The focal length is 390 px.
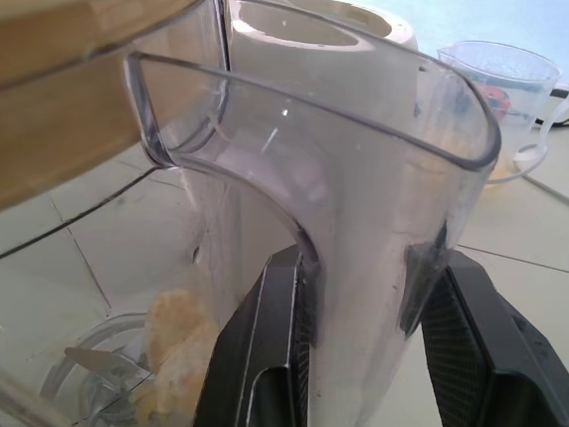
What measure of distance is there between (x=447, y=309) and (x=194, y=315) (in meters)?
0.109

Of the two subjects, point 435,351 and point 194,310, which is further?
point 194,310

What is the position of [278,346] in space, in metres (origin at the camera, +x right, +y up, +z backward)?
(-0.001, -0.021, -0.061)

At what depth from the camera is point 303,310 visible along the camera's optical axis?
0.236ft

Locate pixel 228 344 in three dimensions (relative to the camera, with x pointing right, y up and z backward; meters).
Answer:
(-0.009, -0.021, -0.062)

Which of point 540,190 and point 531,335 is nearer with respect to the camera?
point 531,335

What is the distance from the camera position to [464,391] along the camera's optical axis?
6.3 cm

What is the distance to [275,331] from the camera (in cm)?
6.3

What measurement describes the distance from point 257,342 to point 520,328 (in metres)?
0.044

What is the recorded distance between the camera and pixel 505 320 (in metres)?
0.064

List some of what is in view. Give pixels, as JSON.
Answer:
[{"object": "blender jar", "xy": [357, 183]}]

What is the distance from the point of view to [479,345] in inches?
2.37

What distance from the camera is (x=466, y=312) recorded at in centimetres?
6.5

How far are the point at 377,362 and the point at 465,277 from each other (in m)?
0.031

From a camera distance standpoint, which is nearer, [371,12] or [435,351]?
[435,351]

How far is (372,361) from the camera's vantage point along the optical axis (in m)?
0.087

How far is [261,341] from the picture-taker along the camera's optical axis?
6.2cm
